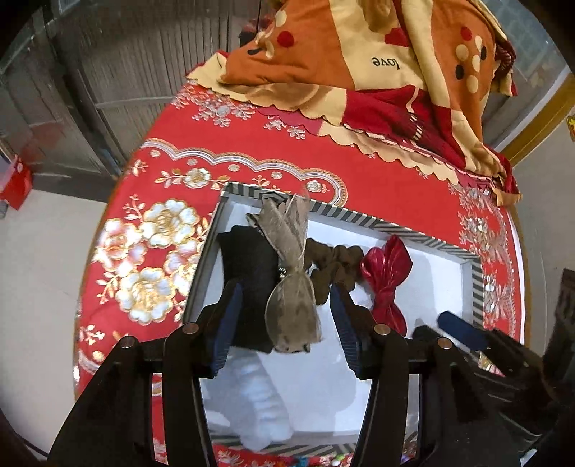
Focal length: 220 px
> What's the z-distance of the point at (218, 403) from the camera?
Approx. 4.8 inches
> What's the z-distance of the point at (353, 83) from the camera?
Approx. 11.5 inches
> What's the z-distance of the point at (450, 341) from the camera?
Approx. 2.5 inches
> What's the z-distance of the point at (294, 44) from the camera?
Approx. 10.0 inches
